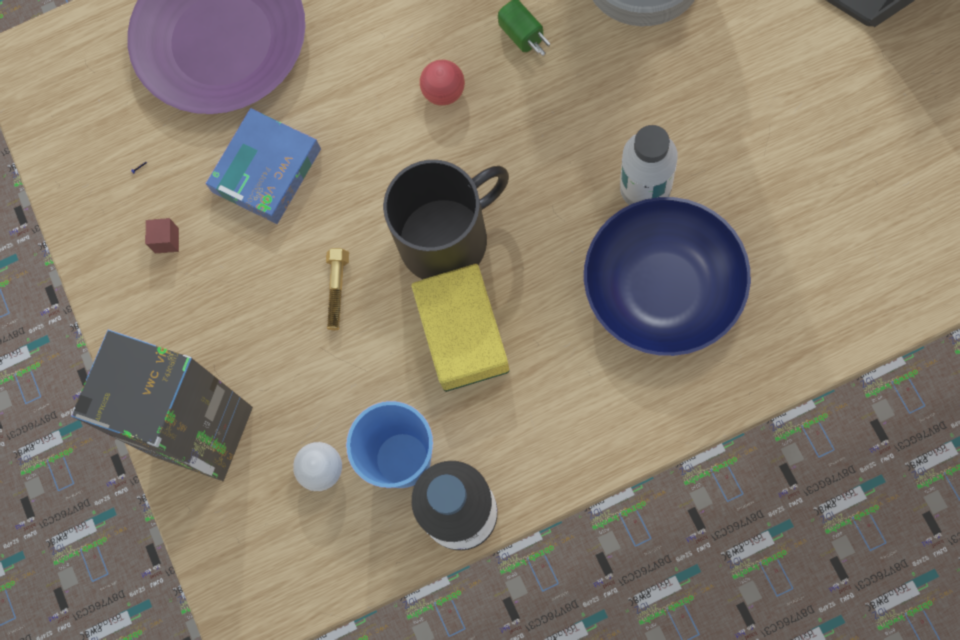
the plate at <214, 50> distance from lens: 127.6 cm
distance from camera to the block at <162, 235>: 120.2 cm
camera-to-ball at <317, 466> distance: 112.2 cm
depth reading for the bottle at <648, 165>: 111.9 cm
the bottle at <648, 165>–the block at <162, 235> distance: 45.1 cm
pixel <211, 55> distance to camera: 127.5 cm
